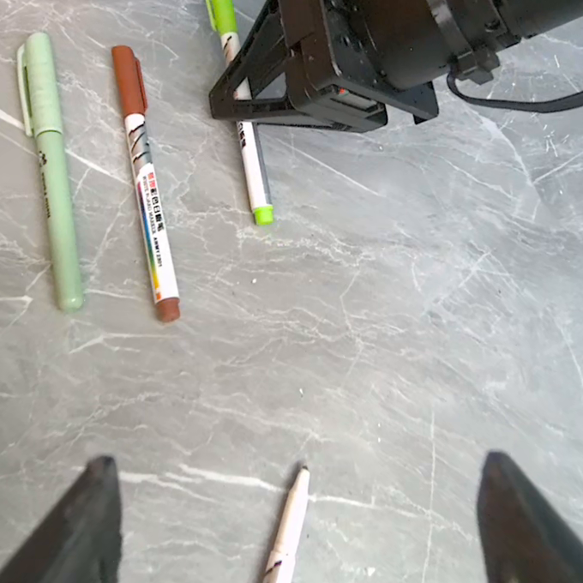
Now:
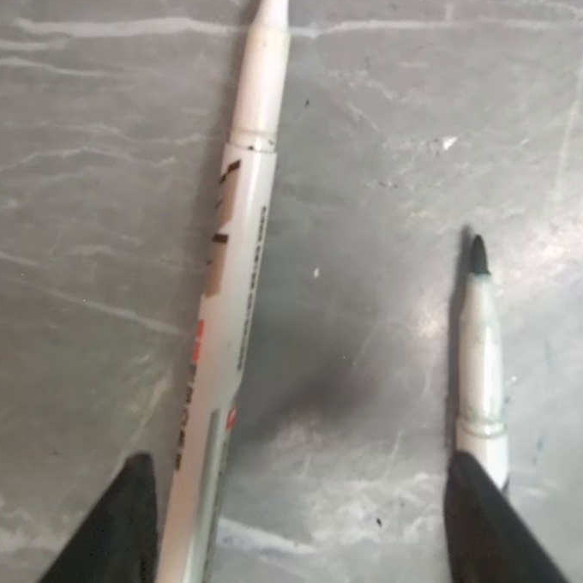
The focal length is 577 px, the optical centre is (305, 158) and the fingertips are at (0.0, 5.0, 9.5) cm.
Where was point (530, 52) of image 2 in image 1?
[407, 528]
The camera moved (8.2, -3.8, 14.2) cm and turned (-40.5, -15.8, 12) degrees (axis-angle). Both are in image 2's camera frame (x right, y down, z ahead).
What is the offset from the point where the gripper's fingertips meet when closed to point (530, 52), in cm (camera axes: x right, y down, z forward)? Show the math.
Match in image 1: (407, 528)
Lens distortion: small
Without the rotation = (407, 528) rotated by (40.5, 15.8, -12) degrees = (590, 47)
Parallax in x = 590 - 530 = 60 px
Pixels from centre = 590 - 305 = 285 px
Depth = (focal length * move right - pixels from centre * move ahead) / parallax = (577 * 8.2 - 285 * 14.2) / 60 = (4731.4 - 4047) / 60 = 684.4 / 60 = 11.4 cm
Right of the camera: about 4.4 cm
Down from the camera: about -1.9 cm
Offset = (right, down, depth) - fingertips = (4.4, -1.9, 11.4) - (0.0, 5.0, 9.5) = (4.4, -6.9, 1.9) cm
Between the fingers? no
